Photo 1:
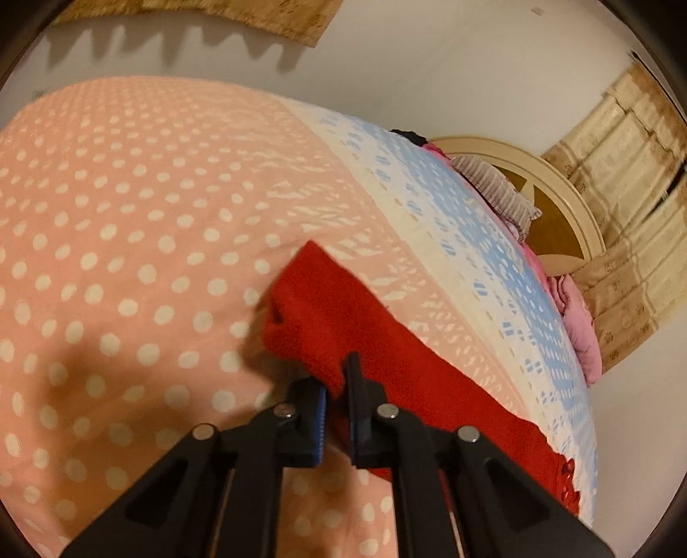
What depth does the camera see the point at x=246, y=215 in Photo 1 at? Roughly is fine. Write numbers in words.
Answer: fifteen centimetres
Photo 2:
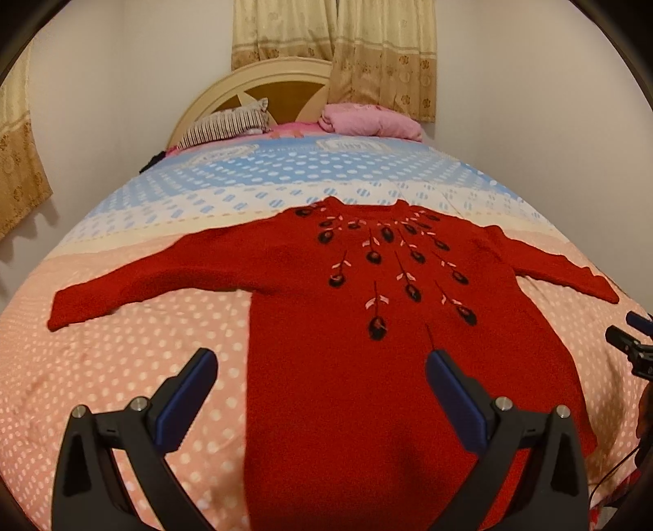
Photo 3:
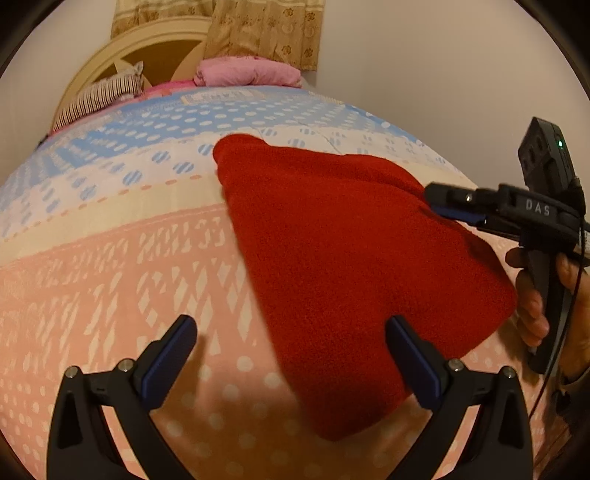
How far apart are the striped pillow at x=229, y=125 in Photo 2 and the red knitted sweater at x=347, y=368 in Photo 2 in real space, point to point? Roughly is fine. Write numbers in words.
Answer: one hundred fifty-nine centimetres
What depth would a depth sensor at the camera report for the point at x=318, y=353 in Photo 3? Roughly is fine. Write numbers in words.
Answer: ten centimetres
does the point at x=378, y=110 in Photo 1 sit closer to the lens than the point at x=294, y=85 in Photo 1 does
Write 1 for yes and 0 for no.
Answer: 0
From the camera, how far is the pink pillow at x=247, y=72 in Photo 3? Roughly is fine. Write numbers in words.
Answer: eighty-five centimetres
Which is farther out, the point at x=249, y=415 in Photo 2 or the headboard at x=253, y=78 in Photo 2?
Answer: the headboard at x=253, y=78 in Photo 2
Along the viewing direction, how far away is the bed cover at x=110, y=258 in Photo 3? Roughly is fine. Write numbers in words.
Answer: fifteen centimetres
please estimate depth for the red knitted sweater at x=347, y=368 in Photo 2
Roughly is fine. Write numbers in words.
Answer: twenty centimetres
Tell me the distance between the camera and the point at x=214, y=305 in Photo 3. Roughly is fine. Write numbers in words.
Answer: fourteen centimetres
